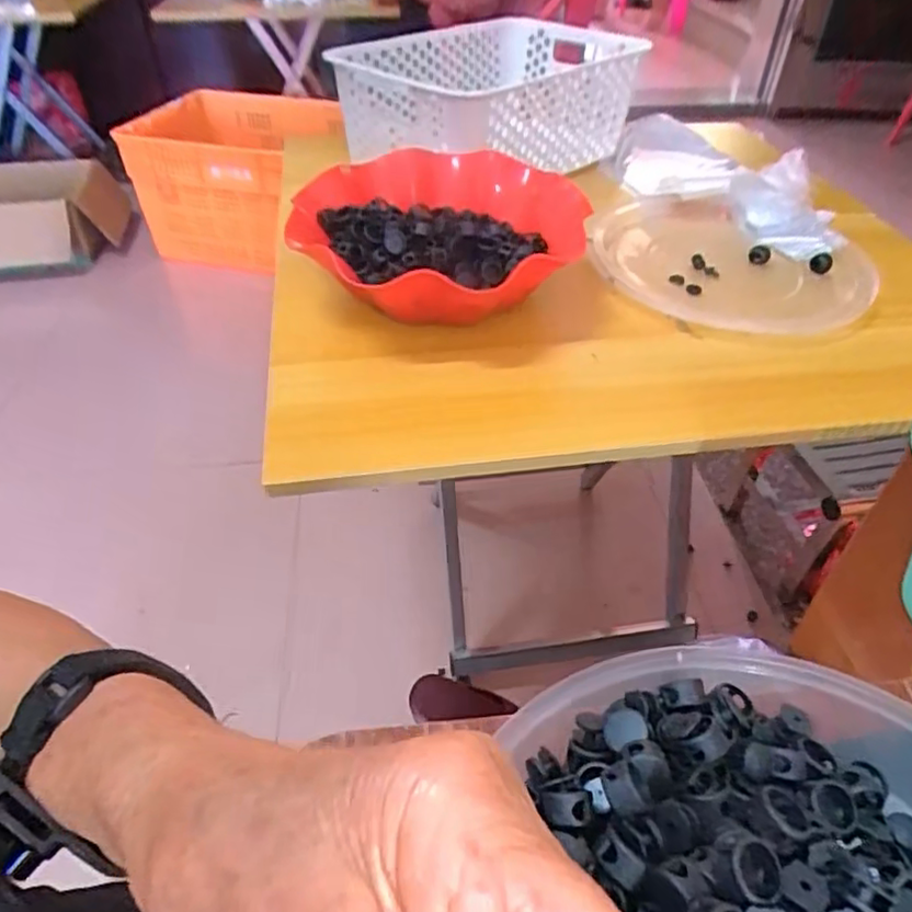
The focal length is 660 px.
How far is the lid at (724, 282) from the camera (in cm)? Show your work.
Endpoints: (595, 223), (864, 314)
True size ~ 26.0 cm
Size in pixels = sqrt((864 - 595)**2 + (314 - 223)**2) = 284 px
Depth = focal length * true size / size in pixels = 660 * 26.0 / 284 = 60.4 cm
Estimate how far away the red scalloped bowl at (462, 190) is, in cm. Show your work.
Endpoints: (283, 233), (584, 241)
True size ~ 24.6 cm
Size in pixels = sqrt((584 - 283)**2 + (241 - 233)**2) = 301 px
Depth = focal length * true size / size in pixels = 660 * 24.6 / 301 = 53.9 cm
